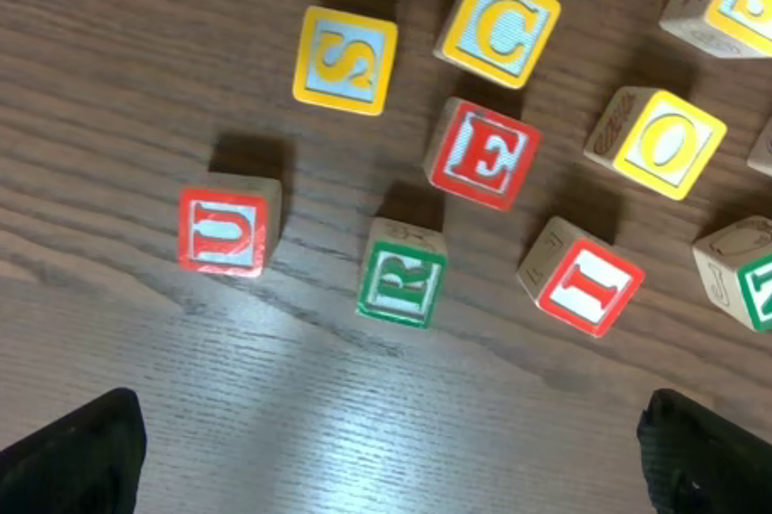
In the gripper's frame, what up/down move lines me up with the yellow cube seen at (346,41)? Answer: The up/down offset of the yellow cube seen at (346,41) from the tool axis, in the end effector's frame, is 0.048 m up.
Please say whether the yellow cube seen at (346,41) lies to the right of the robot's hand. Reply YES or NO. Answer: NO
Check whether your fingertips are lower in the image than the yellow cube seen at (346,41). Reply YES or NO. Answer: YES.
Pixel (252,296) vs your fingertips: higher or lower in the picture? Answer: Pixel (252,296) is higher in the picture.
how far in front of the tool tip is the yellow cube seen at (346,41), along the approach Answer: The forward offset of the yellow cube seen at (346,41) from the gripper's fingertips along the gripper's axis is 0.112 m.
